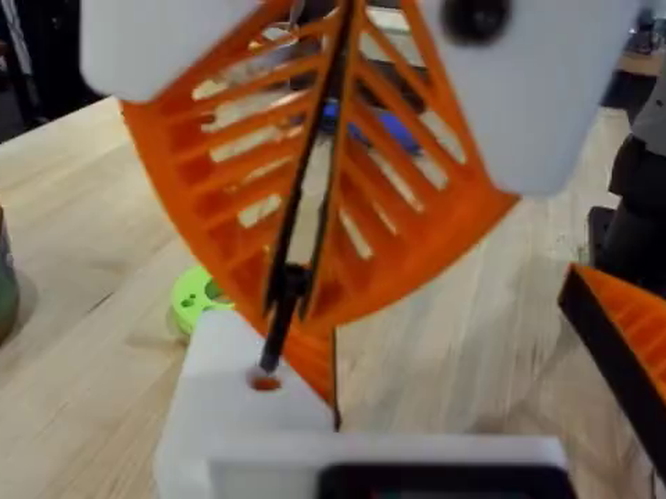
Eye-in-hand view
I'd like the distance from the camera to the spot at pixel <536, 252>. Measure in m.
Roughly 0.501 m from the viewpoint.
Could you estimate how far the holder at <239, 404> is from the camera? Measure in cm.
The depth is 10.6 cm.
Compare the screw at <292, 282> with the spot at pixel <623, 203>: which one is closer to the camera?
It's the screw at <292, 282>.
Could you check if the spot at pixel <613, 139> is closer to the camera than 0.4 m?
No
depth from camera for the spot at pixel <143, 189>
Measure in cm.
Roughly 56.2 cm.
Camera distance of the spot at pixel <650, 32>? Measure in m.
1.695 m from the camera.
